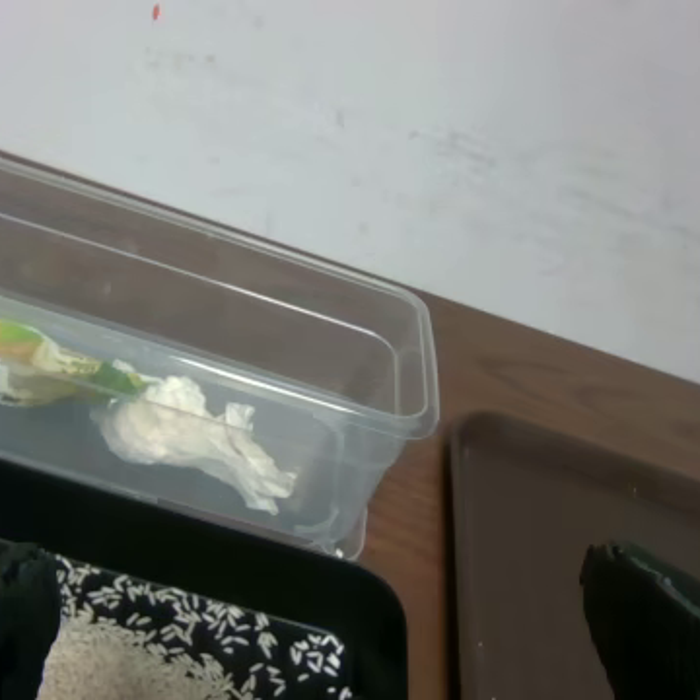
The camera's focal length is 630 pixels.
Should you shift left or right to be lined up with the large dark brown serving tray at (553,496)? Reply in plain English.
That's right.
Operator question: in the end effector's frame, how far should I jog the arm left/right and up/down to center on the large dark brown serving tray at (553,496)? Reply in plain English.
It's 158 millimeters right and 202 millimeters down.
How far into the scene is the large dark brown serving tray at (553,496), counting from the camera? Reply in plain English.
About 423 millimeters.
